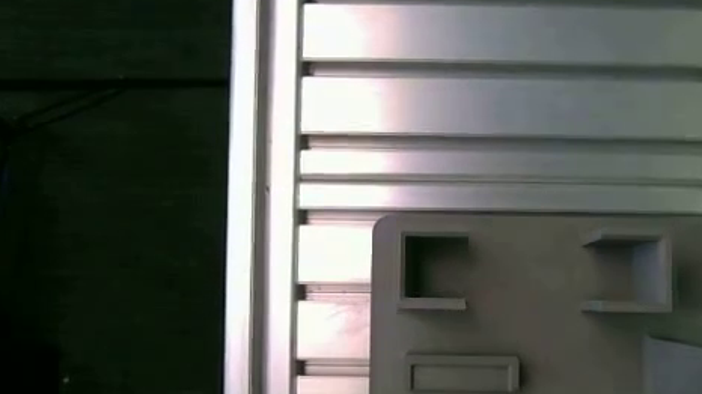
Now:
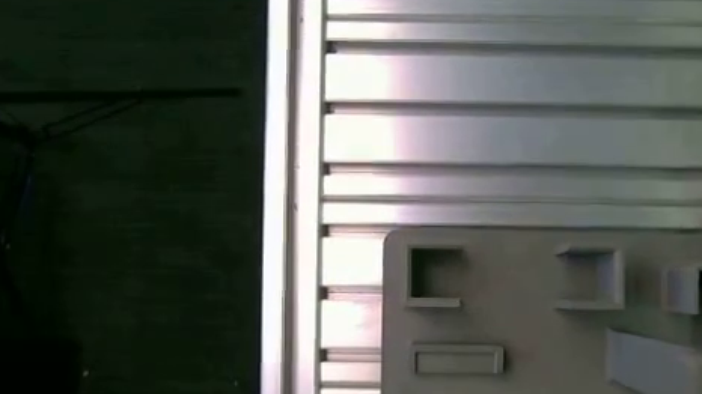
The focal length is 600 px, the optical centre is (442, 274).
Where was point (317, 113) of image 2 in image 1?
[292, 75]
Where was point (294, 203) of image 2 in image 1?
[265, 184]
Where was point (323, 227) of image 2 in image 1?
[300, 213]
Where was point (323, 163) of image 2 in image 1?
[300, 135]
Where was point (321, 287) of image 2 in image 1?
[297, 285]
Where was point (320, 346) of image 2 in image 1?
[295, 356]
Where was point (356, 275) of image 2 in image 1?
[339, 271]
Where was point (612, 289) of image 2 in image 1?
[655, 287]
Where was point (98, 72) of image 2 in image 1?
[81, 62]
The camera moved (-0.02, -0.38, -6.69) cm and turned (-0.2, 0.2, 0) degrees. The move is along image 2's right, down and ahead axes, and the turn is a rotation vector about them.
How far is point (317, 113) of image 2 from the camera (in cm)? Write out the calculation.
Same point in image 1: (292, 75)
Lens distortion: small
Without the rotation = (292, 75) rotated by (0.2, -0.2, 0) degrees = (290, 72)
Disparity in y = 72 - 113 = -41 px
Pixels from centre = 72 - 274 = -202 px
Depth = (focal length * move down - pixels from centre * move ahead) / disparity = (600 * (-0.38) - (-202) * (-6.69)) / (-41) = (-228 - 1351.38) / (-41) = -1579.38 / (-41) = 38.5 cm
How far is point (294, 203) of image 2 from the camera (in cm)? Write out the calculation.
Same point in image 1: (265, 184)
Lens distortion: small
Without the rotation = (265, 184) rotated by (0.2, -0.2, 0) degrees = (263, 182)
Disparity in x = 263 - 294 = -31 px
Pixels from centre = 263 - 442 = -179 px
Depth = (focal length * move right - pixels from centre * move ahead) / disparity = (600 * (-0.02) - (-179) * (-6.69)) / (-31) = (-12 - 1197.51) / (-31) = -1209.51 / (-31) = 39.0 cm
